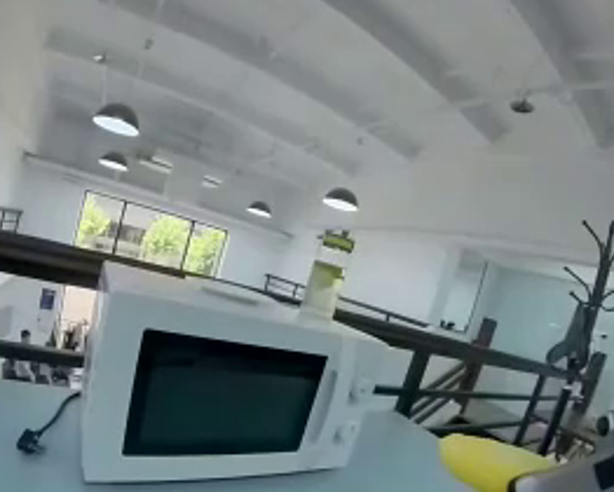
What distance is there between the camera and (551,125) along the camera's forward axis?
3.687 meters

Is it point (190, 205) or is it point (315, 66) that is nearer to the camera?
point (315, 66)

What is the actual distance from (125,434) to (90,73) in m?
6.254

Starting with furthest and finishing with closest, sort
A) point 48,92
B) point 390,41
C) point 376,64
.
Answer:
1. point 48,92
2. point 376,64
3. point 390,41

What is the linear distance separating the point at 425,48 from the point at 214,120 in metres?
3.861

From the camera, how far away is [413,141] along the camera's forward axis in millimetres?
5540

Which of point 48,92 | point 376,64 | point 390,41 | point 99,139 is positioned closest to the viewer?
point 390,41

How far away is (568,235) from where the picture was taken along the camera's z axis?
3.590 meters

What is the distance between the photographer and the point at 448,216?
4.931 meters

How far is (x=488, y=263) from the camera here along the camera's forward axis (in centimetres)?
551.7

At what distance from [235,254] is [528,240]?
4705mm

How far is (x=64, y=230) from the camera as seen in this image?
20.284 feet

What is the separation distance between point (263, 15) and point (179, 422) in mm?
4354

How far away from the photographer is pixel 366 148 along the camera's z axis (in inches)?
234.71

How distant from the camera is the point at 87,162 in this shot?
6.136 metres

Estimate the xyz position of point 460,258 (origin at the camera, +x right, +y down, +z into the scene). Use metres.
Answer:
(2.324, 0.135, 5.173)

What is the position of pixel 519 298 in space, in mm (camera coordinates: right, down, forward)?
(3369, 716, 5098)

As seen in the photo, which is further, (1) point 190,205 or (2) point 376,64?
(1) point 190,205

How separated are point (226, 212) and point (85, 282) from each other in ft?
19.340

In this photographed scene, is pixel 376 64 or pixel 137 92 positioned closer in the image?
pixel 376 64

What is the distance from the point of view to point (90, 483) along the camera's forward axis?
33.2 centimetres

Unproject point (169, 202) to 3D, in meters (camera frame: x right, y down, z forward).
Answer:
(-2.452, -0.839, 6.290)

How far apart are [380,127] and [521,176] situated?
2.126 metres
